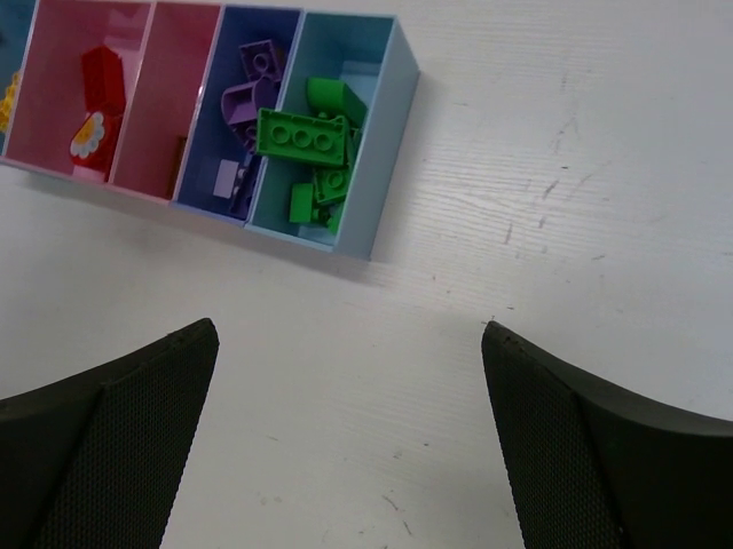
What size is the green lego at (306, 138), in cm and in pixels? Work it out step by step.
Real size: about 6.5 cm
Endpoints: (257, 133), (345, 143)
Apparent size = sqrt((345 - 257)^2 + (143 - 133)^2) = 89 px
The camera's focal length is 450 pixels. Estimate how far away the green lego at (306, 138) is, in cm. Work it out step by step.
Distance = focal length * real size / apparent size = 450 * 6.5 / 89 = 32.9 cm
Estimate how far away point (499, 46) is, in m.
0.348
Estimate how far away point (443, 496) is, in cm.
34.3
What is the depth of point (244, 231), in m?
0.420
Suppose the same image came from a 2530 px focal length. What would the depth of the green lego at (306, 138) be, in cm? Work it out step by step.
Distance = focal length * real size / apparent size = 2530 * 6.5 / 89 = 184.8 cm
